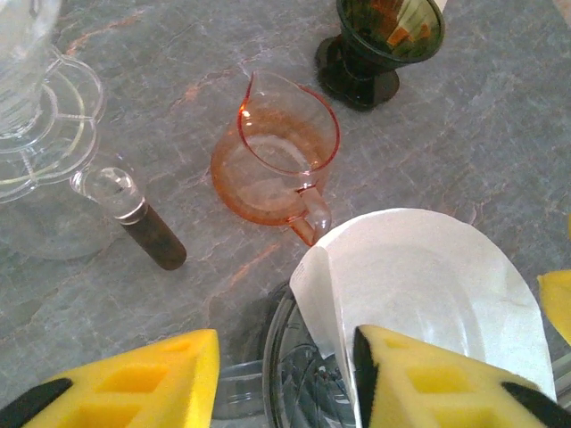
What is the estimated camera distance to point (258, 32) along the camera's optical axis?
0.377 metres

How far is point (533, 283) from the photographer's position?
35.6 centimetres

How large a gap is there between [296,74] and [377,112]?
0.318 feet

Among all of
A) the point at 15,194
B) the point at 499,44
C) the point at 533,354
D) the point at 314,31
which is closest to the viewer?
the point at 533,354

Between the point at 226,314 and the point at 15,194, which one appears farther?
the point at 226,314

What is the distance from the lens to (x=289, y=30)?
0.387 meters

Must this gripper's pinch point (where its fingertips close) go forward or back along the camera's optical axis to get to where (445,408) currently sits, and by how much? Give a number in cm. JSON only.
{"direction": "back", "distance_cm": 3.6}

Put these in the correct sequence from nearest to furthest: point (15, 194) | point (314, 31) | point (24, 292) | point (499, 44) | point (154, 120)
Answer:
1. point (15, 194)
2. point (24, 292)
3. point (154, 120)
4. point (314, 31)
5. point (499, 44)

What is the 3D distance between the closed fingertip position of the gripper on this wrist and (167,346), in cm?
3.1

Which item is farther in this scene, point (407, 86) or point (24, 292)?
point (407, 86)

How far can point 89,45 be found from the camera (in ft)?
1.075

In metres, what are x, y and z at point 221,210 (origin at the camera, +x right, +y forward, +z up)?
(-0.052, 0.307, 0.004)

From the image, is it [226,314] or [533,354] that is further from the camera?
[226,314]

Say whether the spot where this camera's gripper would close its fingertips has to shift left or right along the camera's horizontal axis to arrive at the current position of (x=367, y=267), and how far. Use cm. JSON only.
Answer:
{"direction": "right", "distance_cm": 3.0}

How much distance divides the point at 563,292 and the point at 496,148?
1.199ft

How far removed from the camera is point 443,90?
41.3 centimetres

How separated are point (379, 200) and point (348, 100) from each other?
0.377 ft

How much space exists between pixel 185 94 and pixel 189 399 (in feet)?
1.031

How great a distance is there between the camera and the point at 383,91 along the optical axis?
0.377 meters

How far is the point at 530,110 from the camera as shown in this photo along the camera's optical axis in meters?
0.436

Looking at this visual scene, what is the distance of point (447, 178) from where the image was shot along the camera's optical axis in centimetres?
37.3

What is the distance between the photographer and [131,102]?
319 millimetres

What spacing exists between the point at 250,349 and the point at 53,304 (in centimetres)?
15.1

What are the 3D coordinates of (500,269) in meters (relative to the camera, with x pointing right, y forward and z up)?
(0.085, 0.134, -0.021)

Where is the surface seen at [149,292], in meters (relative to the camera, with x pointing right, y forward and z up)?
(-0.103, 0.274, -0.060)

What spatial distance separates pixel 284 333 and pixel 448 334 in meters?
0.070

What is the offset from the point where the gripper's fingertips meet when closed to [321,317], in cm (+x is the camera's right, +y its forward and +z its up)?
(1.2, 2.0, 0.1)
